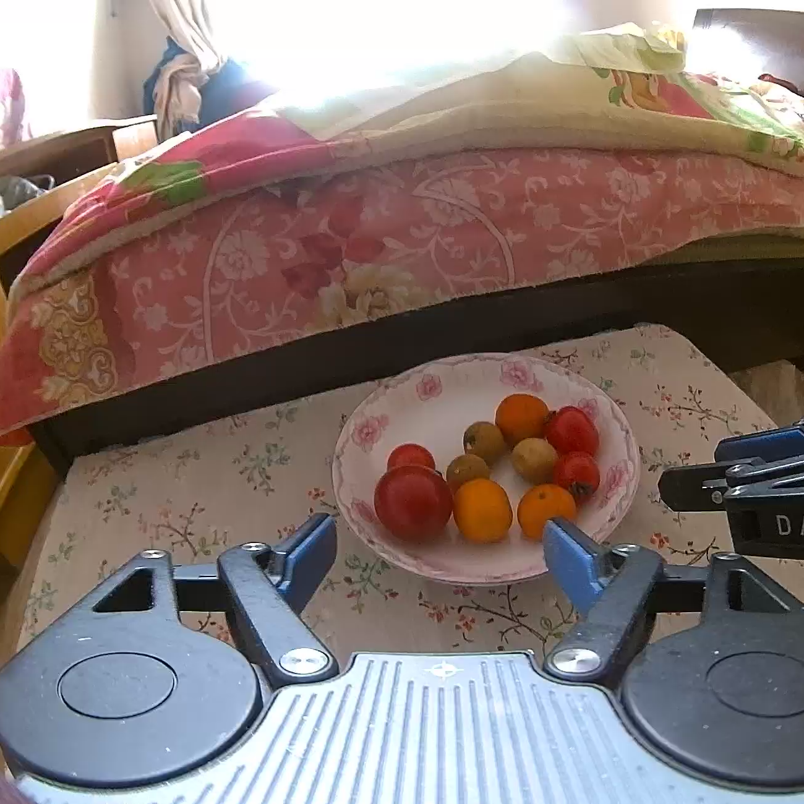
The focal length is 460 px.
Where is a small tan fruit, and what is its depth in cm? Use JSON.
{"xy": [535, 459], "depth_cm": 26.8}
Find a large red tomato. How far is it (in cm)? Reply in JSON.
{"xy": [414, 503], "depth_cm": 23.5}
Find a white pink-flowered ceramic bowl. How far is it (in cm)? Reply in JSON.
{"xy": [428, 406], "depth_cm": 33.0}
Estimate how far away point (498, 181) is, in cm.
33.2
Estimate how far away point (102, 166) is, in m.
0.91
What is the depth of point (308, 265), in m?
0.32
